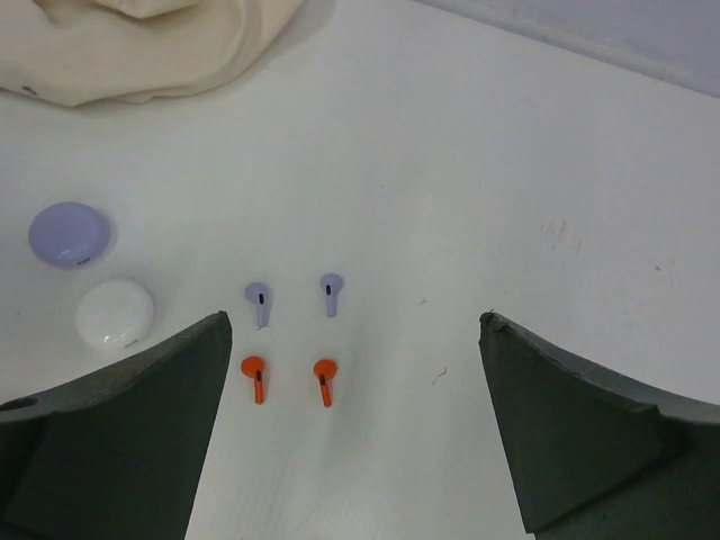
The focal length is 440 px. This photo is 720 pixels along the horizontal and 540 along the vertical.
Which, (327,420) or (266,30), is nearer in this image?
(327,420)

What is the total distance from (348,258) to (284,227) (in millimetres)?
57

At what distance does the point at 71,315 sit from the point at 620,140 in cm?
51.7

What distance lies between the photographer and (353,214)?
0.37m

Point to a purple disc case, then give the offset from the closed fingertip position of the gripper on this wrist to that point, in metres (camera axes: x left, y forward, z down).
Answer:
[68,235], offset (0.201, 0.153, -0.042)

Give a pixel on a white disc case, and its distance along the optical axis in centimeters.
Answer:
(116,316), 28.9 centimeters

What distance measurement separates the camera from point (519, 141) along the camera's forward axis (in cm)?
42.4

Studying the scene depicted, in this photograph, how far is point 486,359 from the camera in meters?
0.14

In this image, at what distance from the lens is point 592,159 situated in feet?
1.42

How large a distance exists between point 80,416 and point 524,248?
0.37 metres

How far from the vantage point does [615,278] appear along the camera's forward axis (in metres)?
0.38

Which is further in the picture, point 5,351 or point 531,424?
point 5,351

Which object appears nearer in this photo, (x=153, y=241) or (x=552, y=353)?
(x=552, y=353)

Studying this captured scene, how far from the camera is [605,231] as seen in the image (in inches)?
15.81

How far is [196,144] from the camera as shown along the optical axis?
368 mm

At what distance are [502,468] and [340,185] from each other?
25.3cm

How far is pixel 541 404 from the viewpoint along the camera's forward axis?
10.0cm

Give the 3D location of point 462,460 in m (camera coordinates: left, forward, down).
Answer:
(-0.073, 0.309, 0.134)

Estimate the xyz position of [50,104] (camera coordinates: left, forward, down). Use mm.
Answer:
(257, 360, -139)
